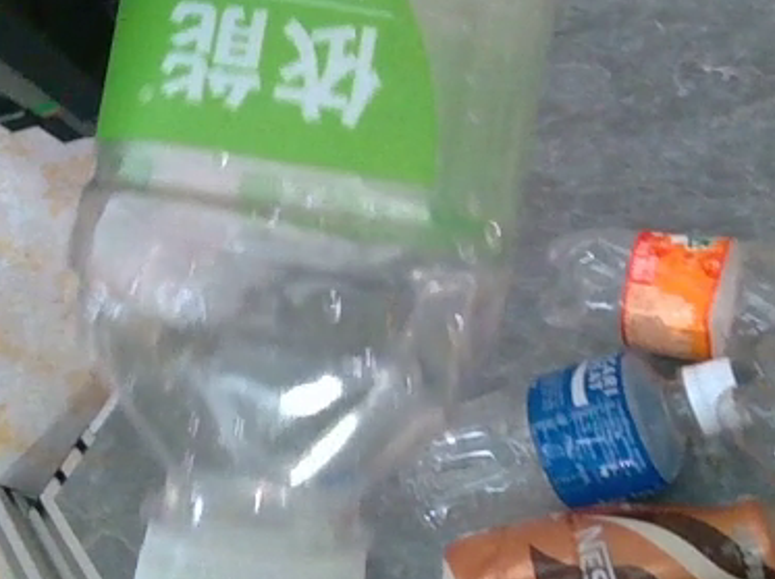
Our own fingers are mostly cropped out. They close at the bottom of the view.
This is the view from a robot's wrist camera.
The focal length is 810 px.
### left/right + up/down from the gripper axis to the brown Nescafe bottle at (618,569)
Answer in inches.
right 3.5 inches, down 7.0 inches

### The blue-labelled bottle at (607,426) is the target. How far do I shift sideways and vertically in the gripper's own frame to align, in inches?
right 3.5 inches, down 5.6 inches

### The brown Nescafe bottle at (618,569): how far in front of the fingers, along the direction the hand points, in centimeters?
approx. 16.8 centimeters

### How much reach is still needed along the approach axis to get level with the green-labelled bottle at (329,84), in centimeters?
approx. 2.8 centimeters

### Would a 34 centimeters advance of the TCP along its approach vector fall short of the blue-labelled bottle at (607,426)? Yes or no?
no

